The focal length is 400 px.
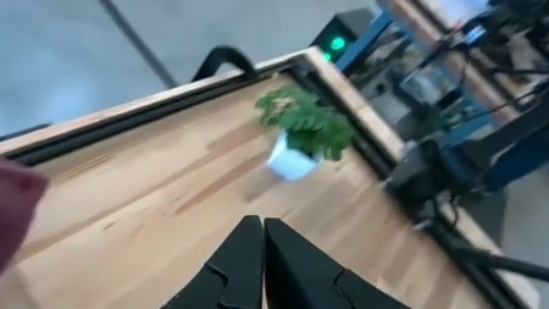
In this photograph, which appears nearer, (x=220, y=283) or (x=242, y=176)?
(x=220, y=283)

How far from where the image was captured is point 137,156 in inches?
21.01

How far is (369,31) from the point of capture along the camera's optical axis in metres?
2.135

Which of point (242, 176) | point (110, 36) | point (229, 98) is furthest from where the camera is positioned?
point (110, 36)

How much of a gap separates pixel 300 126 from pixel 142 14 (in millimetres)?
1972

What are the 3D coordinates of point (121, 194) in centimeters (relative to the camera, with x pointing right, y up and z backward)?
(-19.6, -5.1, -48.6)

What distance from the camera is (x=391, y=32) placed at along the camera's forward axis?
95.43 inches

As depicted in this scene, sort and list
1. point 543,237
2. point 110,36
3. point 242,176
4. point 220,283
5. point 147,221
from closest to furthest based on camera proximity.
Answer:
point 220,283 < point 147,221 < point 242,176 < point 110,36 < point 543,237

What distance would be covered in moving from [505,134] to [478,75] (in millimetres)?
1255

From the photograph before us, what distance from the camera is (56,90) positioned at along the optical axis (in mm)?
1586

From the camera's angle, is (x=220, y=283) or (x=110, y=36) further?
(x=110, y=36)

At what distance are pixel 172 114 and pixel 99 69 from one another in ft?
4.559

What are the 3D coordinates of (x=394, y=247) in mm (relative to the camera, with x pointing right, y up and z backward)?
(222, -173, -755)

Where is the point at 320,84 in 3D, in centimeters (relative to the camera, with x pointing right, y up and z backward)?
(10.3, 16.0, -93.8)

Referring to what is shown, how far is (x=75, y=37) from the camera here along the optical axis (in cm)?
182.4

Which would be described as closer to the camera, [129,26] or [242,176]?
[242,176]

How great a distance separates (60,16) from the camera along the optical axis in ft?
6.056

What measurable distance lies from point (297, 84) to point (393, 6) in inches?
54.88

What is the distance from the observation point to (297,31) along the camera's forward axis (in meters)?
3.233

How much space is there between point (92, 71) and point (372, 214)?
1508 millimetres

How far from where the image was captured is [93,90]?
5.562ft

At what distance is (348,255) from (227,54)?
1.421 feet

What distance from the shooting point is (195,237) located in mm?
515
